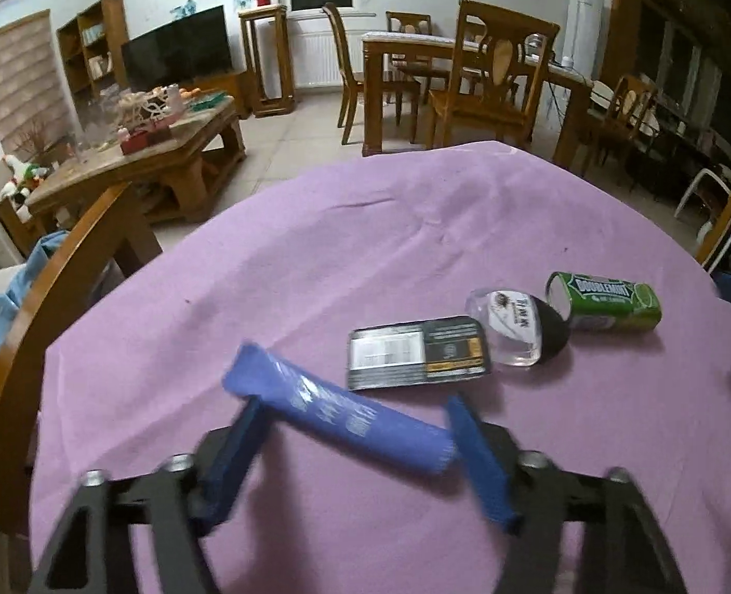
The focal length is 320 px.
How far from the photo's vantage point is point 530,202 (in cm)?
23.5

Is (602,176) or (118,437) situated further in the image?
(602,176)

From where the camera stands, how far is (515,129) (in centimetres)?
129.8

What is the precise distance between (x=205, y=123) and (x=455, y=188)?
1.606m

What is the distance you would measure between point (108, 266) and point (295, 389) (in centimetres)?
83.1

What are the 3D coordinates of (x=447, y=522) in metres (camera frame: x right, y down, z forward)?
(0.032, 0.085, 0.098)

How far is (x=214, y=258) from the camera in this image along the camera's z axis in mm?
189

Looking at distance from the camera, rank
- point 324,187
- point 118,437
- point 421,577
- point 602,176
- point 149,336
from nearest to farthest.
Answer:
point 421,577
point 118,437
point 149,336
point 324,187
point 602,176

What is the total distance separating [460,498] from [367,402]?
54 millimetres

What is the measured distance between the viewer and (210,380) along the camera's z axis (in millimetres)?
136

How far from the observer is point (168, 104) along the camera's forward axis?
1.344m

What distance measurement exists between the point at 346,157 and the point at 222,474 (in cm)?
204.1

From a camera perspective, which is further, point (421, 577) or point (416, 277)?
point (416, 277)

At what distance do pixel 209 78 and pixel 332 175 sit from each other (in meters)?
3.150

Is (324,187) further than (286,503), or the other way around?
(324,187)

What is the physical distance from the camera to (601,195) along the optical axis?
0.847 feet

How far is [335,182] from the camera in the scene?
0.786 feet

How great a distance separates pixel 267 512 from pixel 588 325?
0.600ft

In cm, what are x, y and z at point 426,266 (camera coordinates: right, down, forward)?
(3.5, -1.8, 18.4)

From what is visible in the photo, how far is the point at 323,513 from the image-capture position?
10.0 cm

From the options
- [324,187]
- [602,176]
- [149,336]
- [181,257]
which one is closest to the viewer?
[149,336]

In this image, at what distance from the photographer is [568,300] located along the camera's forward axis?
0.147 metres

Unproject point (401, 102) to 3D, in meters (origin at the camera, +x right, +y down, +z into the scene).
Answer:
(0.300, -1.600, 2.290)
